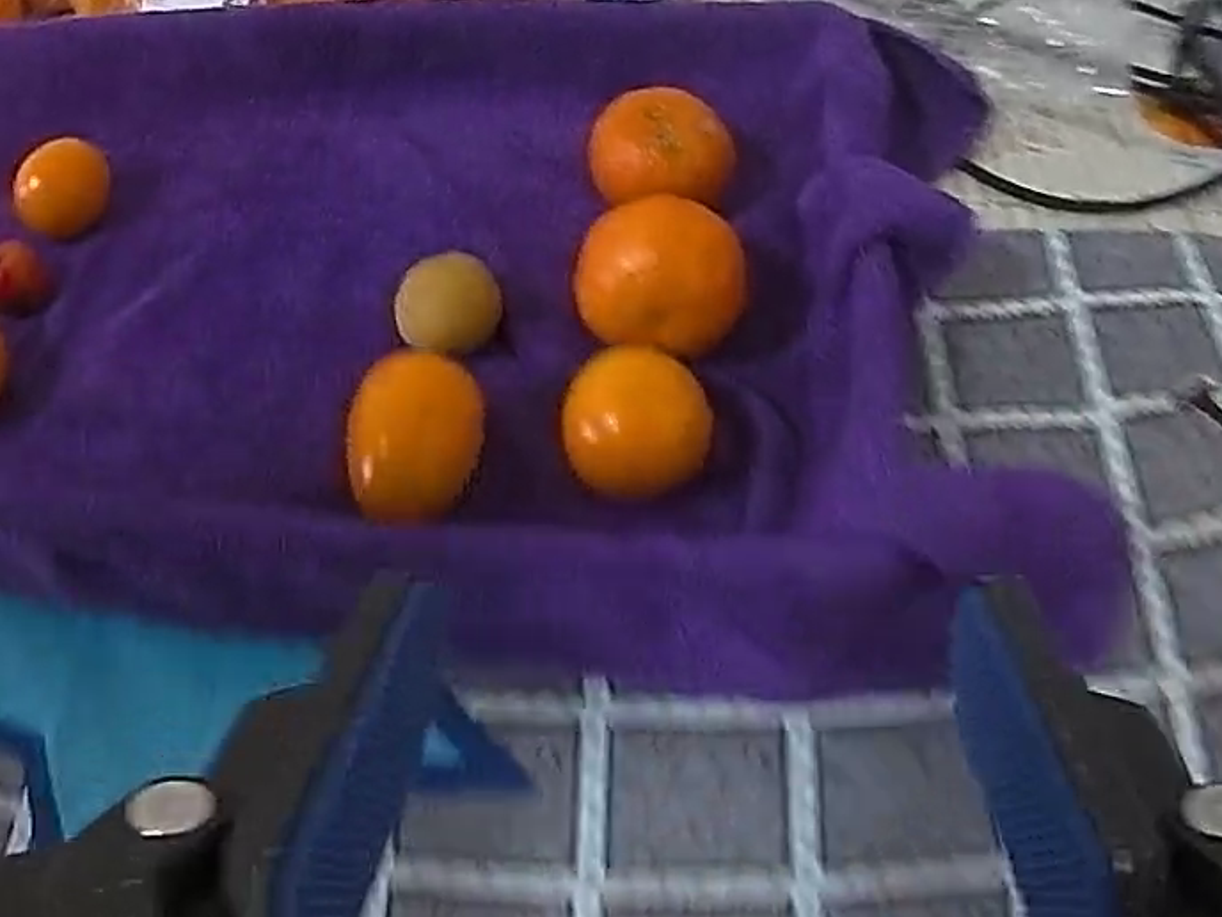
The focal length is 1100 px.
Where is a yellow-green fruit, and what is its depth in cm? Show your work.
Position in the image: (446, 301)
Endpoints: (393, 304), (503, 304)
Size in pixels = 503 - 393 = 110 px
Real size ~ 2.8 cm
Depth = focal length * real size / size in pixels = 1100 * 2.8 / 110 = 28.0 cm
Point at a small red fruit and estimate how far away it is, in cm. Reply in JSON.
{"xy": [11, 274], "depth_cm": 28.1}
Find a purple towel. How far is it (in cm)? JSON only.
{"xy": [322, 123], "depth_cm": 35.1}
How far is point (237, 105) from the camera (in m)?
0.35
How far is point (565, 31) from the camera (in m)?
0.35
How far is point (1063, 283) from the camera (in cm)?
30.4
